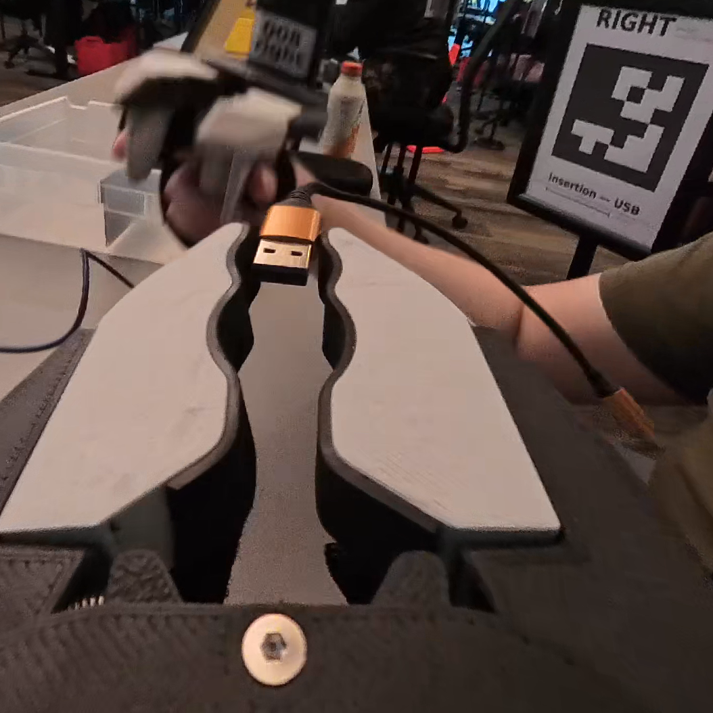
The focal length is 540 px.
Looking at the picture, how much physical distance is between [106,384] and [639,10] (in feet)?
2.589

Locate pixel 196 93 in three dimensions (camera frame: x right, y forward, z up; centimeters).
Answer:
(-7.9, 24.3, 12.9)

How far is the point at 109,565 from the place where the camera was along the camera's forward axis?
0.064 meters

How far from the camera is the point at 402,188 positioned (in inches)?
97.36

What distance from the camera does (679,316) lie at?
0.388m

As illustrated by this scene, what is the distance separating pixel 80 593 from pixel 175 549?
0.52 inches

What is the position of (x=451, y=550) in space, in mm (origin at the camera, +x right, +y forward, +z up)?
(10, 69, -21)

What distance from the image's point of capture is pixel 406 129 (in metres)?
2.183

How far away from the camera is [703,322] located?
37.9cm

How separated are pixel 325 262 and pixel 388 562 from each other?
63mm

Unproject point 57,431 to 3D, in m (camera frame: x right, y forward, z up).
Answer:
(-0.042, 0.073, -0.010)

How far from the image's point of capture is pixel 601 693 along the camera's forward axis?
5.5 centimetres

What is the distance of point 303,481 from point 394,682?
308 mm

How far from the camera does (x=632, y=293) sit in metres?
0.411

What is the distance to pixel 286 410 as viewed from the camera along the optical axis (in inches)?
15.77

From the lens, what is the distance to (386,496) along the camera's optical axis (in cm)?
7.2
